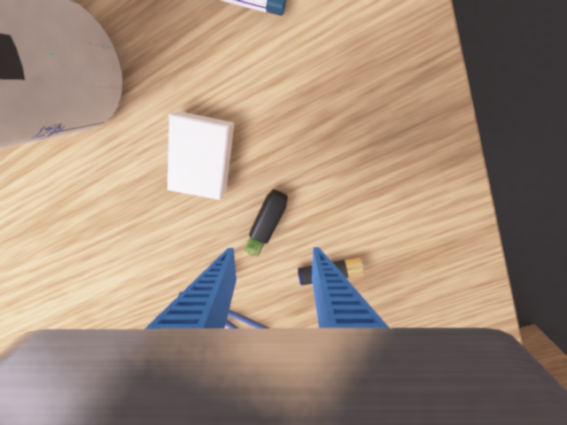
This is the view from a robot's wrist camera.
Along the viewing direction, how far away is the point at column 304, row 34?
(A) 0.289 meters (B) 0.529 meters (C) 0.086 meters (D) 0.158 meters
D
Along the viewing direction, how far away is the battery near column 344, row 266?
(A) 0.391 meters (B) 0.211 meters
B
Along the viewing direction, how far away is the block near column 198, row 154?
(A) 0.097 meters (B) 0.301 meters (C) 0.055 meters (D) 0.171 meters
D
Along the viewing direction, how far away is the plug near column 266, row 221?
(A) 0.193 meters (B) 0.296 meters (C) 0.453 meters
A
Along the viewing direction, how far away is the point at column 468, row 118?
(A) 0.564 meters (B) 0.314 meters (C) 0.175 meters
C
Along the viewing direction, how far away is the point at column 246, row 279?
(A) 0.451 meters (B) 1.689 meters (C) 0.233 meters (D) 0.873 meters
C
